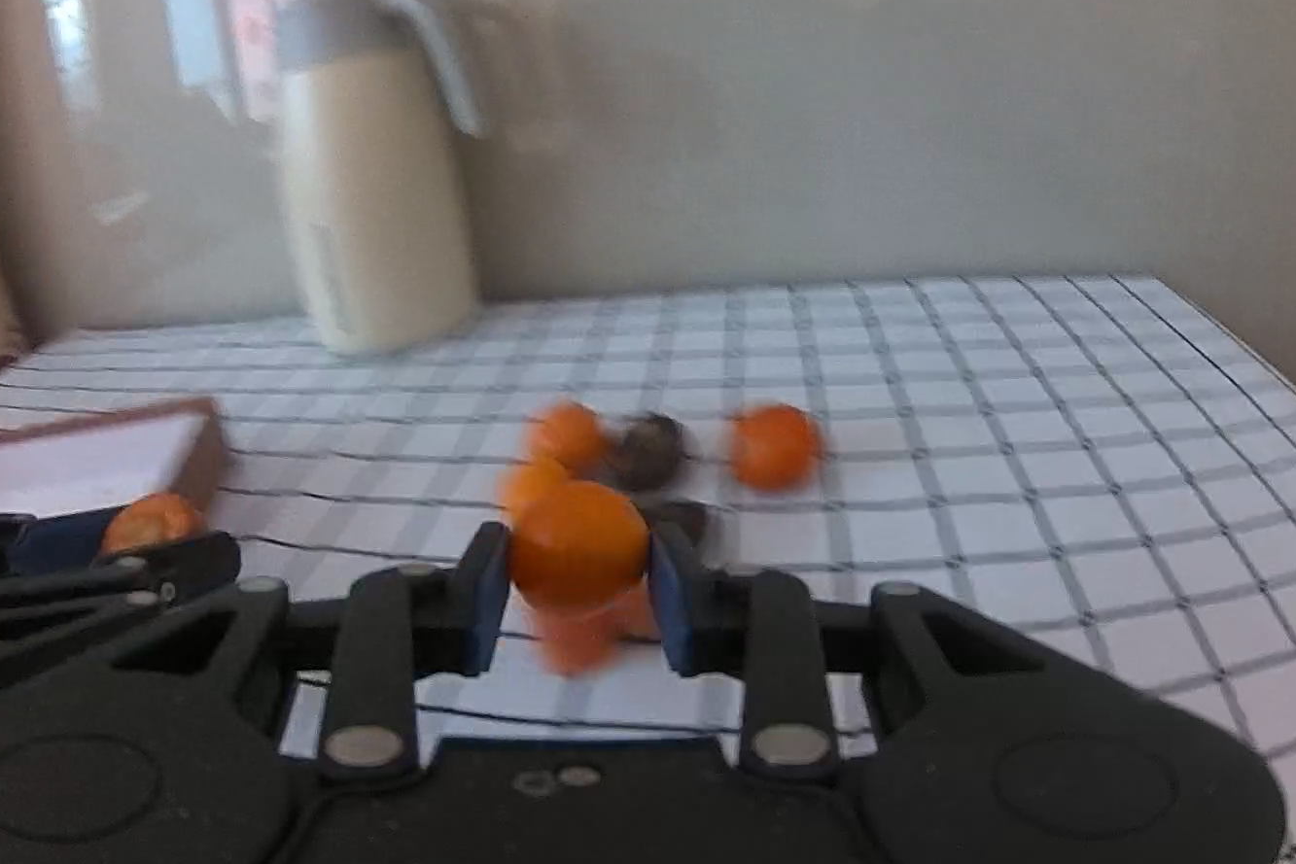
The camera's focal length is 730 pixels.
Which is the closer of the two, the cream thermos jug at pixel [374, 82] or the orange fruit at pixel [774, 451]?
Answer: orange fruit
